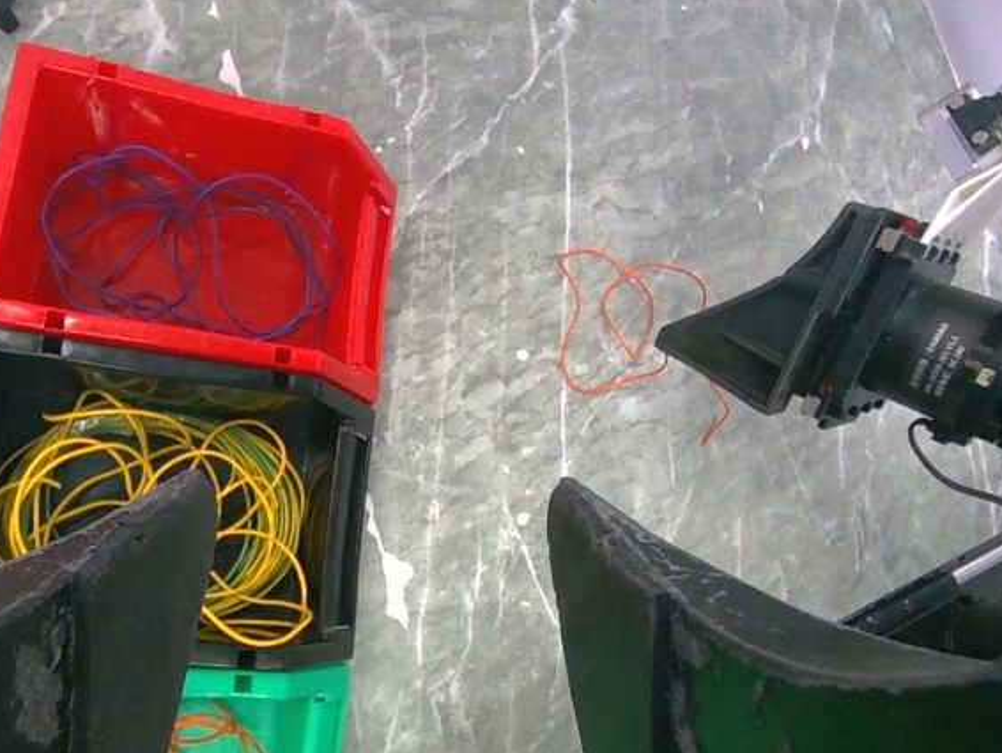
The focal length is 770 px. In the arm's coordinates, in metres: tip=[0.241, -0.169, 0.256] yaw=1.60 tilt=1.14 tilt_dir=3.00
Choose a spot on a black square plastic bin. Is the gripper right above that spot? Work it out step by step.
Black square plastic bin: pixel (18, 376)
Going straight down, the gripper lands at: (221, 532)
Gap right in the image ≈ -0.091 m
Gap up in the image ≈ 0.058 m
Image right, in the arm's axes = (cos(yaw), sin(yaw)) = (cos(1.60), sin(1.60)) = (-0.029, 1.000)
Image up, in the arm's axes = (-sin(yaw), cos(yaw)) = (-1.000, -0.029)
Move = gap right * image right + gap up * image up = -0.091 * (-0.029, 1.000) + 0.058 * (-1.000, -0.029) = (-0.055, -0.093) m
New position = tip + move = (0.241, -0.169) + (-0.055, -0.093) = (0.186, -0.262) m
Distance to move = sqrt((-0.055)^2 + (-0.093)^2) = 0.108 m
Lined up (within 0.02 m)? 0.108 >= 0.02, so no
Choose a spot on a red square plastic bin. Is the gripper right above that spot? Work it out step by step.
Red square plastic bin: pixel (85, 107)
Going straight down, the gripper lands at: (221, 532)
Gap right in the image ≈ -0.078 m
Gap up in the image ≈ 0.176 m
Image right, in the arm's axes = (cos(yaw), sin(yaw)) = (cos(1.60), sin(1.60)) = (-0.029, 1.000)
Image up, in the arm's axes = (-sin(yaw), cos(yaw)) = (-1.000, -0.029)
Move = gap right * image right + gap up * image up = -0.078 * (-0.029, 1.000) + 0.176 * (-1.000, -0.029) = (-0.174, -0.083) m
New position = tip + move = (0.241, -0.169) + (-0.174, -0.083) = (0.067, -0.252) m
Distance to move = sqrt((-0.174)^2 + (-0.083)^2) = 0.193 m
Lined up (within 0.02 m)? 0.193 >= 0.02, so no
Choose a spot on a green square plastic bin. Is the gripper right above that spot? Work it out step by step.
Green square plastic bin: pixel (289, 730)
Going straight down, the gripper lands at: (221, 532)
Gap right in the image ≈ 0.032 m
Gap up in the image ≈ -0.090 m
Image right, in the arm's axes = (cos(yaw), sin(yaw)) = (cos(1.60), sin(1.60)) = (-0.029, 1.000)
Image up, in the arm's axes = (-sin(yaw), cos(yaw)) = (-1.000, -0.029)
Move = gap right * image right + gap up * image up = 0.032 * (-0.029, 1.000) + (-0.090) * (-1.000, -0.029) = (0.089, 0.035) m
New position = tip + move = (0.241, -0.169) + (0.089, 0.035) = (0.330, -0.134) m
Distance to move = sqrt(0.089^2 + 0.035^2) = 0.096 m
Lined up (within 0.02 m)? 0.096 >= 0.02, so no
